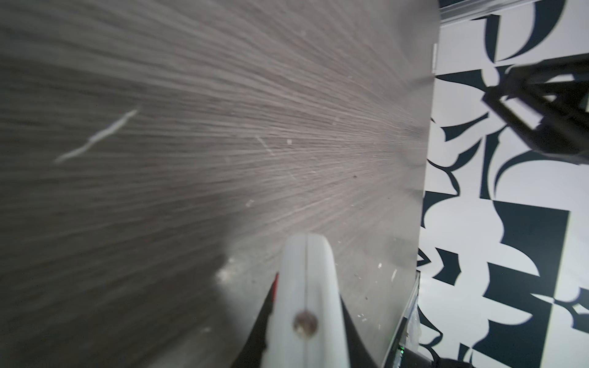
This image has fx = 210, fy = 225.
From this vantage point, how far off is the spot at (389, 116)? Measure in centimeters.
27.9 centimetres
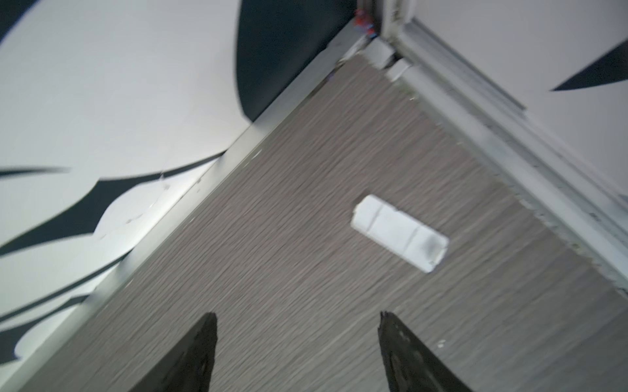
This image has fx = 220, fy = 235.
From this vantage point, how far off is the spot at (551, 22)? Measure in centimeters.
13.5 centimetres
